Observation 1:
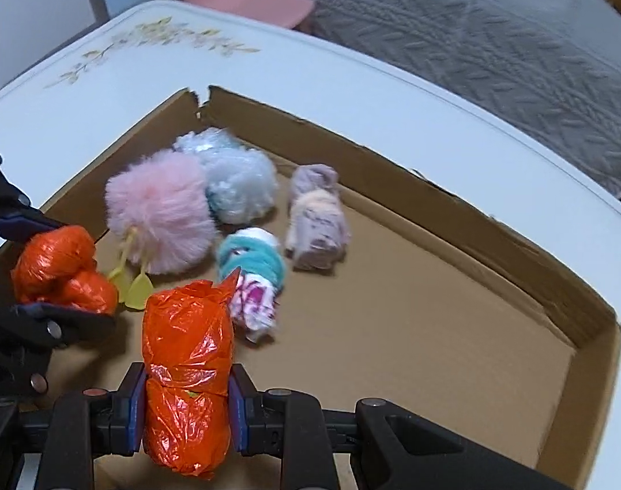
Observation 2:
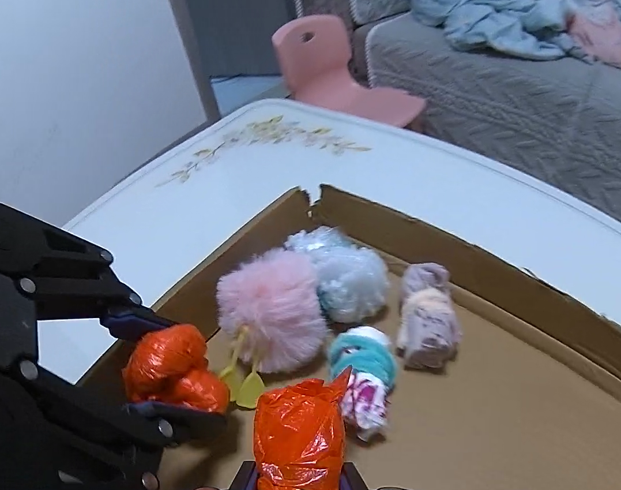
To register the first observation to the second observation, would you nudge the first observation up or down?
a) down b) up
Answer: a) down
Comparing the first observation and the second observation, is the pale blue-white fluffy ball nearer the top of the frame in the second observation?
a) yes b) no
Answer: b) no
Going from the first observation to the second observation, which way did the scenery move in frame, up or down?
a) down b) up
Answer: a) down
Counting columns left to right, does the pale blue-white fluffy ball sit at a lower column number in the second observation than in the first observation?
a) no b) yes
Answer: a) no
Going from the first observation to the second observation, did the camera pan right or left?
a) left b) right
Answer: a) left
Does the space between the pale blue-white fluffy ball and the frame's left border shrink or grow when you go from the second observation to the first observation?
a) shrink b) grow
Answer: a) shrink
